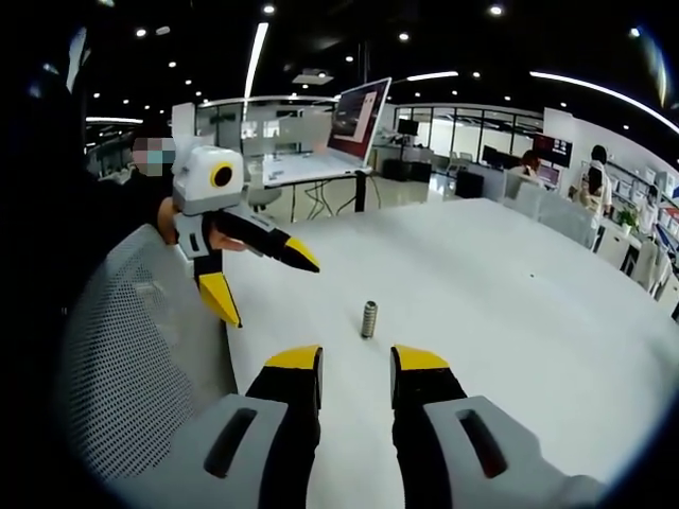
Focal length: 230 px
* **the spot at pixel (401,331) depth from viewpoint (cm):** 28.6
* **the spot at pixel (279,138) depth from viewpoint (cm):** 489.8
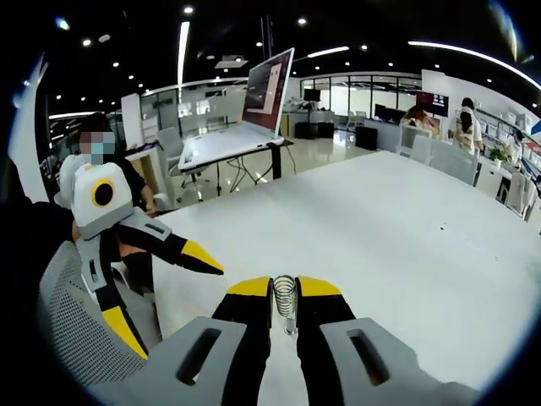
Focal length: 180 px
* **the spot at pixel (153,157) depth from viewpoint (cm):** 150.9
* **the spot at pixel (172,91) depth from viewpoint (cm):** 403.0
